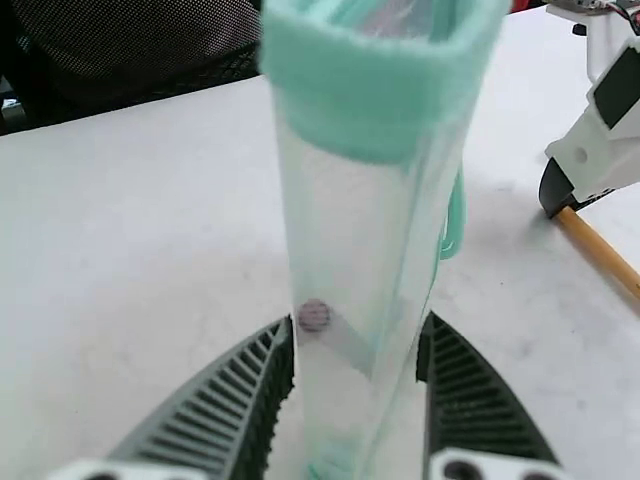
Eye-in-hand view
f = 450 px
### Say the depth of the spot at pixel x=516, y=217. Answer in cm. Digits only.
30.0

### Say the depth of the spot at pixel x=577, y=388. Answer in cm. Digits only.
22.7

### Say the depth of the spot at pixel x=47, y=291. Answer in cm. Digits only.
30.4

